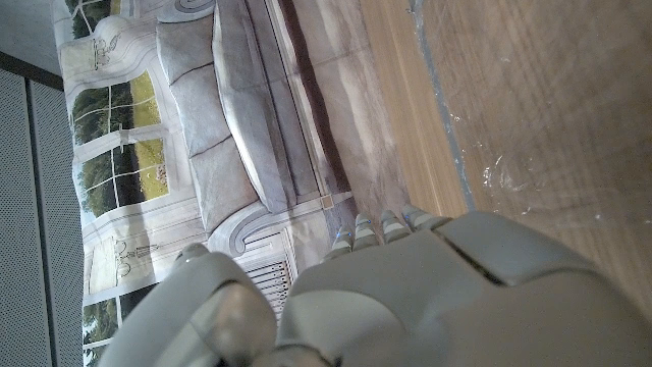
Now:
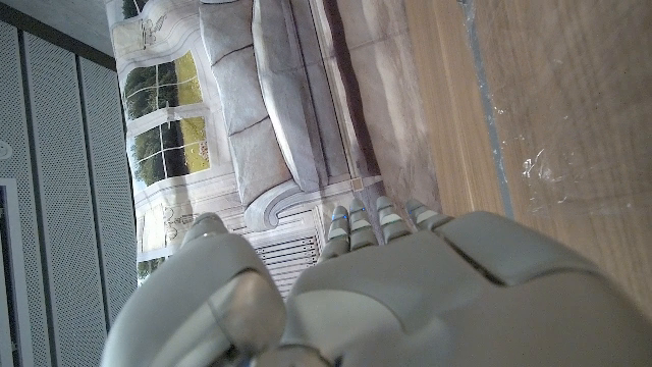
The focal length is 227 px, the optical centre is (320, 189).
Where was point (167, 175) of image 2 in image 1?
[119, 204]
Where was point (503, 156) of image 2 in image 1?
[464, 165]
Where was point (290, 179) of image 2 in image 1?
[257, 201]
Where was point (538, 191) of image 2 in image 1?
[501, 201]
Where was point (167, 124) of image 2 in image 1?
[120, 148]
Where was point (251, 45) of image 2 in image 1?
[211, 63]
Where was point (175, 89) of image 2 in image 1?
[130, 110]
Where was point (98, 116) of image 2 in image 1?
[51, 143]
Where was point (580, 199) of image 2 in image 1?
[544, 209]
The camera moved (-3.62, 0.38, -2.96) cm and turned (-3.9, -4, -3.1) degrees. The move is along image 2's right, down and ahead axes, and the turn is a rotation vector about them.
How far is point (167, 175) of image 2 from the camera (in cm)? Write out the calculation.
Same point in image 1: (119, 204)
Lens distortion: small
Without the rotation = (119, 204) rotated by (3.9, 4, 3.1) degrees = (146, 178)
Disparity in x = 146 - 167 = -21 px
Pixels from centre = 146 - 320 = -174 px
Depth = (focal length · move right - pixels from centre · move ahead) / disparity = (227 · (-3.62) - (-174) · (-2.96)) / (-21) = (-821.74 - 515.04) / (-21) = -1336.78 / (-21) = 63.7 cm
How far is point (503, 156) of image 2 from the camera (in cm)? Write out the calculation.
Same point in image 1: (464, 165)
Lens distortion: small
Without the rotation = (464, 165) rotated by (3.9, 4, 3.1) degrees = (490, 156)
Disparity in x = 490 - 503 = -13 px
Pixels from centre = 490 - 320 = 170 px
Depth = (focal length · move right - pixels from centre · move ahead) / disparity = (227 · (-3.62) - 170 · (-2.96)) / (-13) = (-821.74 - (-503.2)) / (-13) = -318.54 / (-13) = 24.5 cm
